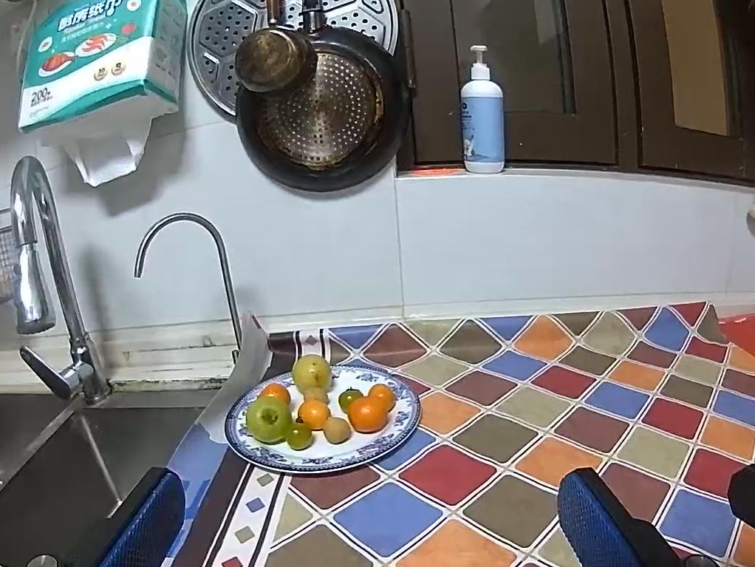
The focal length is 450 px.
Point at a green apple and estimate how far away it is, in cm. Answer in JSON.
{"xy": [267, 418], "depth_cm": 45.2}
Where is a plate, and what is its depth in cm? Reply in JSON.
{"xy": [361, 448], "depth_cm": 43.9}
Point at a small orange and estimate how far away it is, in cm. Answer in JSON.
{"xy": [312, 412], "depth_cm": 47.4}
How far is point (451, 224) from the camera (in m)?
0.608
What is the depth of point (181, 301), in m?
0.665
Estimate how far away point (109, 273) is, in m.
0.648
